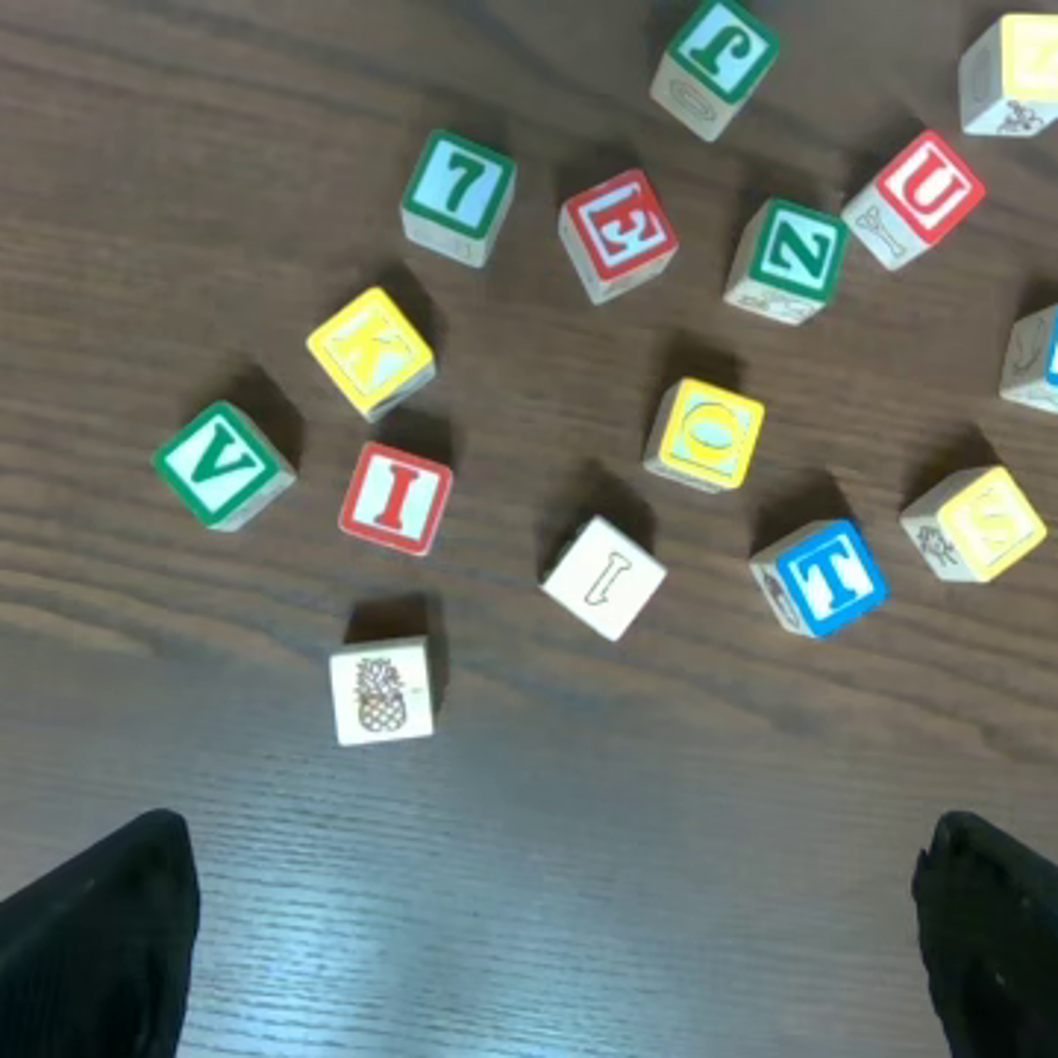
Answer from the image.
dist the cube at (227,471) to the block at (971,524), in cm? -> 24.6 cm.
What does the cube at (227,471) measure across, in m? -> 0.031 m.
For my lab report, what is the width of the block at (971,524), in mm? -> 39 mm.
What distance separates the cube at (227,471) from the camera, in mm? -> 302 mm.
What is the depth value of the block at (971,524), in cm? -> 32.3 cm.
